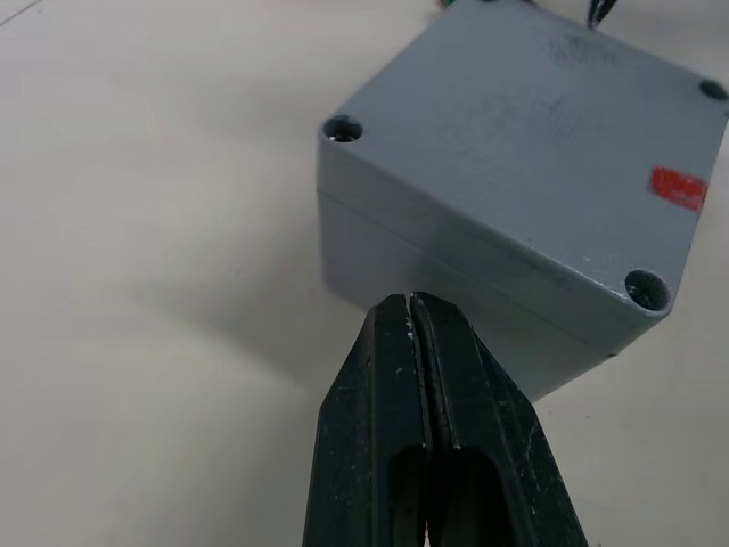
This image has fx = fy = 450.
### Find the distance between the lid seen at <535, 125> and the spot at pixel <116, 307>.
11.7 centimeters

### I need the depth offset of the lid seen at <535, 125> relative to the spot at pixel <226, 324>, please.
-3.1 centimeters

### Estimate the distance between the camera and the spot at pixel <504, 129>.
9.2 centimeters

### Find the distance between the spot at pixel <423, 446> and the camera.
5.6 centimeters

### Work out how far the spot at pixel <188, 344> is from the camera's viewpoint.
12.1 centimeters

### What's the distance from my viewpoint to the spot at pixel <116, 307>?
12.5 centimeters

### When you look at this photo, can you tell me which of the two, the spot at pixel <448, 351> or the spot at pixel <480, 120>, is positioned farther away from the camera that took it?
The spot at pixel <480, 120>

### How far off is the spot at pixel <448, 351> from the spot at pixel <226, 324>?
7.5 centimeters

